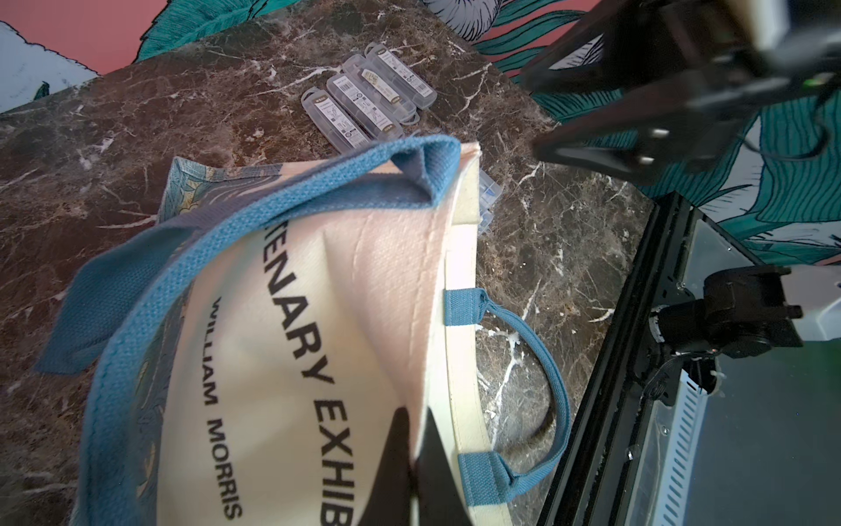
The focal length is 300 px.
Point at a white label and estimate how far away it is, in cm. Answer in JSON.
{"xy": [390, 59], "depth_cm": 49.7}
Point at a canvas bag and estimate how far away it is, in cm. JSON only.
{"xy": [366, 223], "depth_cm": 10.4}
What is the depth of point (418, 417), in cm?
8.5
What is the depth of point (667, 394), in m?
0.41
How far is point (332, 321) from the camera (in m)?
0.10
